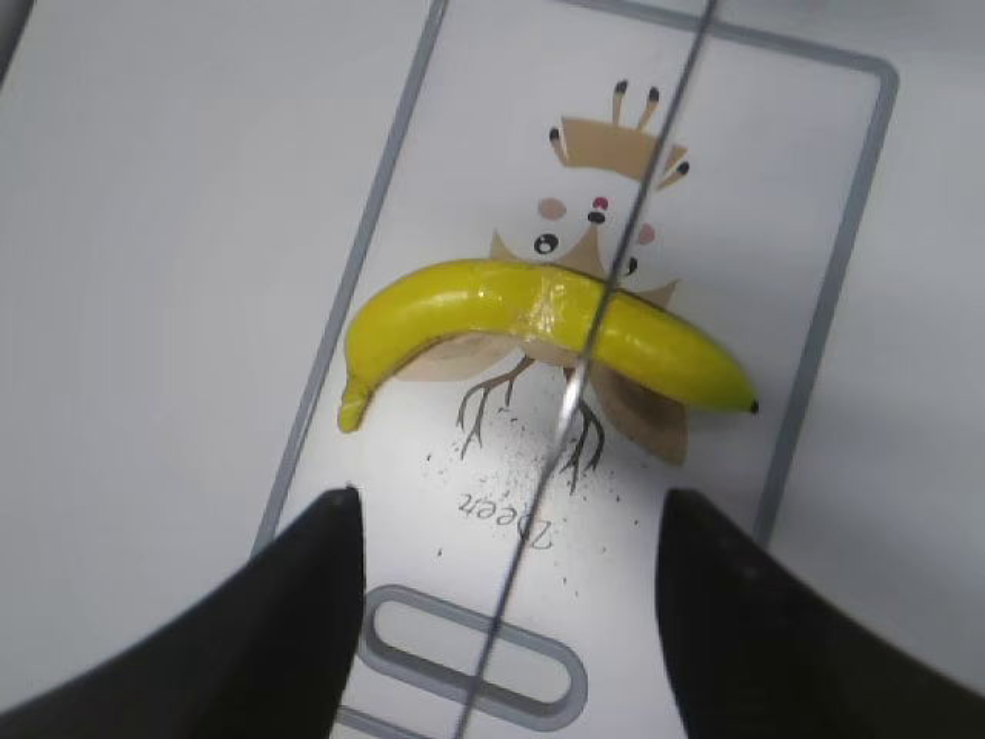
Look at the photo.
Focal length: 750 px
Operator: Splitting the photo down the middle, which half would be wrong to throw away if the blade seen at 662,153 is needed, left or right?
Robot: Right
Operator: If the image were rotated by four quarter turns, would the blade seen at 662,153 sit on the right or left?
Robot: Right
